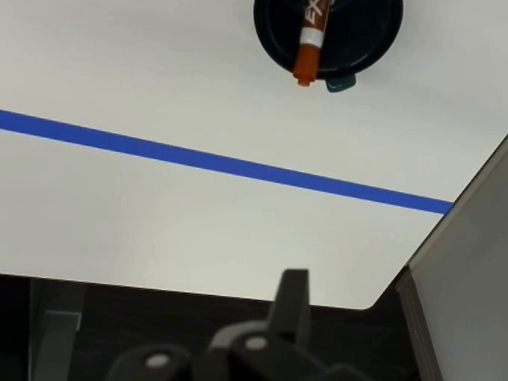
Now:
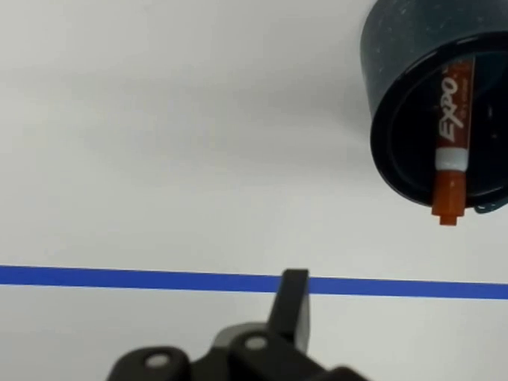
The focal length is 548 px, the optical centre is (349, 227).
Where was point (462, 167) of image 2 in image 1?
[318, 45]
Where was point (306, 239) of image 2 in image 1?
[195, 112]
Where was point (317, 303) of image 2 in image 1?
[197, 177]
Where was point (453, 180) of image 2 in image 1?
[311, 50]
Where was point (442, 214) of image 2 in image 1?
[300, 76]
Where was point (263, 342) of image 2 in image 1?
on the gripper
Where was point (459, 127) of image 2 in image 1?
[319, 15]
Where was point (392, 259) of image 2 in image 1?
[265, 144]
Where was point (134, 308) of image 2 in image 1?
[30, 155]
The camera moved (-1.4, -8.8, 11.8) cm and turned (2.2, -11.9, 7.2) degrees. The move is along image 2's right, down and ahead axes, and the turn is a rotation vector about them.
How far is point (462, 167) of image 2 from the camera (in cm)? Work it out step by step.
Match in image 1: (318, 45)
Lens distortion: small
With the camera's turn undone = (318, 45) rotated by (-2.2, 11.9, -7.2) degrees = (411, 65)
Shift in y = 65 - 167 = -102 px
Pixels from centre = 65 - 227 = -162 px
Depth = (focal length × move down - pixels from centre × move ahead) / shift = (548 × (-8.8) - (-162) × 11.8) / (-102) = (-4822.4 - (-1911.6)) / (-102) = -2910.8 / (-102) = 28.5 cm
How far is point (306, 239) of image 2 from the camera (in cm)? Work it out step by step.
Match in image 1: (195, 112)
Lens distortion: small
With the camera's turn undone = (195, 112) rotated by (-2.2, 11.9, -7.2) degrees = (302, 150)
Shift in y = 150 - 239 = -89 px
Pixels from centre = 150 - 227 = -77 px
Depth = (focal length × move down - pixels from centre × move ahead) / shift = (548 × (-8.8) - (-77) × 11.8) / (-89) = (-4822.4 - (-908.6)) / (-89) = -3913.8 / (-89) = 44.0 cm
